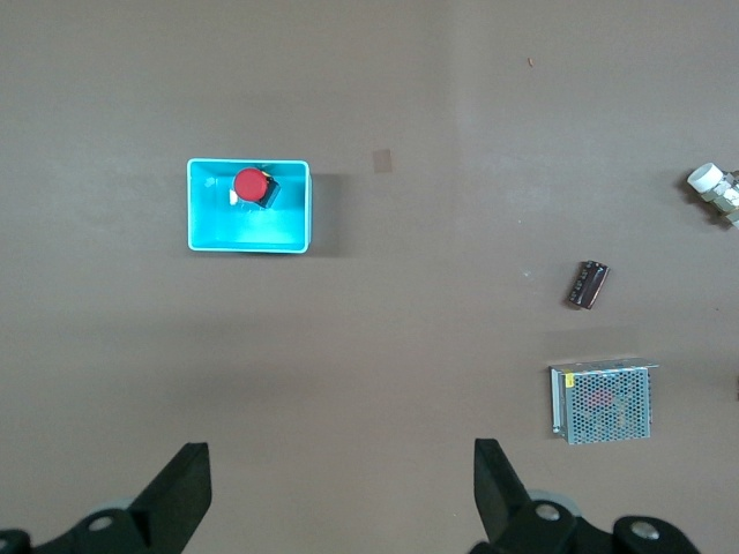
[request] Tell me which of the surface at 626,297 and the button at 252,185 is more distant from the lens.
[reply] the surface at 626,297
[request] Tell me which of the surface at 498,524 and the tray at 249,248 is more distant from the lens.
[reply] the tray at 249,248
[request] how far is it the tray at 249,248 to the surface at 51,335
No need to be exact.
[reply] 0.32 metres
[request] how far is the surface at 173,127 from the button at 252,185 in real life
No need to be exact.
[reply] 0.17 metres
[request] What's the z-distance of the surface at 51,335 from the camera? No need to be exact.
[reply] 0.61 metres
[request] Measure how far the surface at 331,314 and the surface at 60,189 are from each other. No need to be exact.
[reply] 0.40 metres
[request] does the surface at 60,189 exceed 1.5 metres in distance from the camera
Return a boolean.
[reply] false
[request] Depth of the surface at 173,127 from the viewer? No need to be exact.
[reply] 0.59 metres
